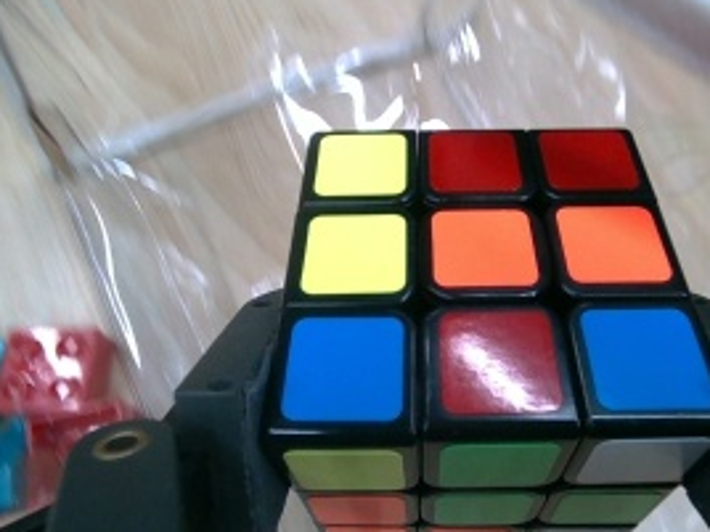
Input: Find the cube. Give the pixel, then the depth in m.
Output: column 486, row 324, 0.076m
Input: Locate the bag and estimate the distance from the camera (m).
Output: column 194, row 136, 0.288m
Input: How far off is the point at column 475, row 27 from whoever took this picture? (Unit: m) Number only.
Output: 0.319
Input: Depth estimate for the point at column 348, row 78, please. (Unit: m) Number only.
Output: 0.303
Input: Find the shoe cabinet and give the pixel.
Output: not in this picture
